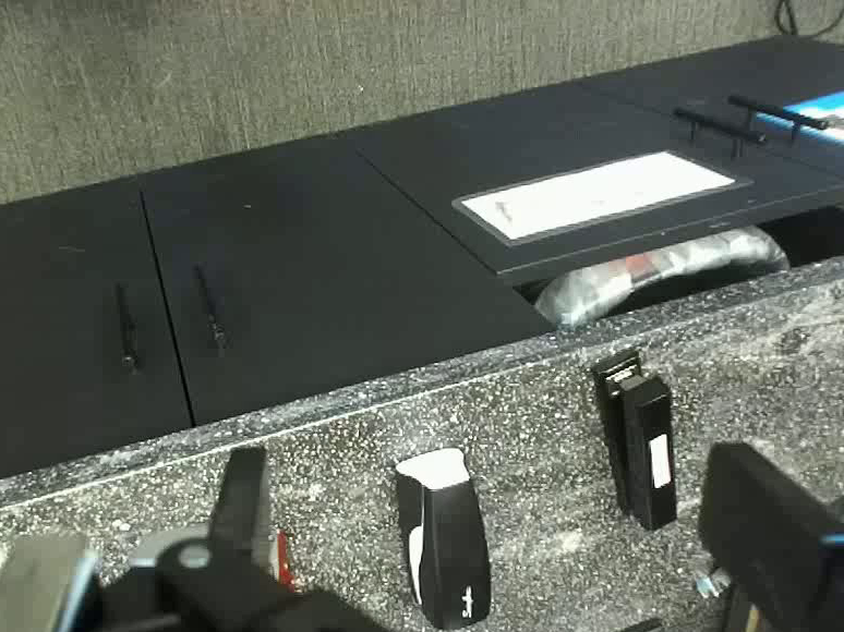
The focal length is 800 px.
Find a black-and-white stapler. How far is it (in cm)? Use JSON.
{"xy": [450, 556], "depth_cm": 57.9}
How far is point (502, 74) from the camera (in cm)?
133.4
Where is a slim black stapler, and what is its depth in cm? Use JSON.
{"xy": [647, 452], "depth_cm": 58.8}
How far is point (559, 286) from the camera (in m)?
0.759
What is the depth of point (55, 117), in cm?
122.8
